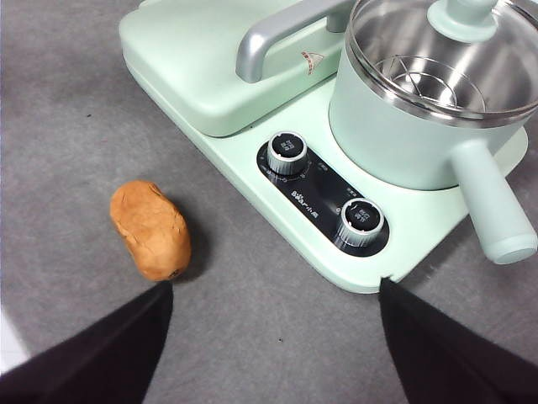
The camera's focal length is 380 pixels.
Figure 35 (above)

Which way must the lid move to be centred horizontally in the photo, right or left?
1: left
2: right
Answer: 2
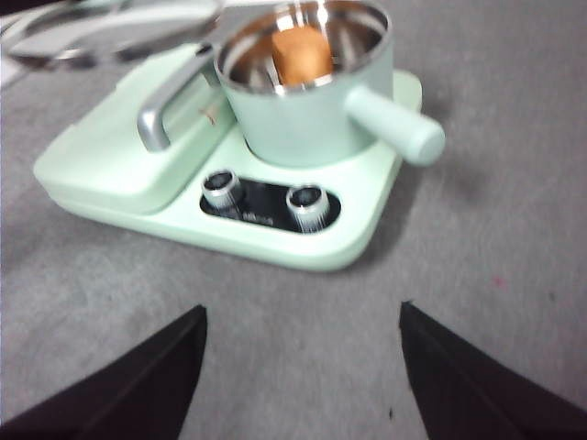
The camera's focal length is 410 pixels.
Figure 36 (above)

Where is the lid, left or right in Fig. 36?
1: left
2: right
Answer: 1
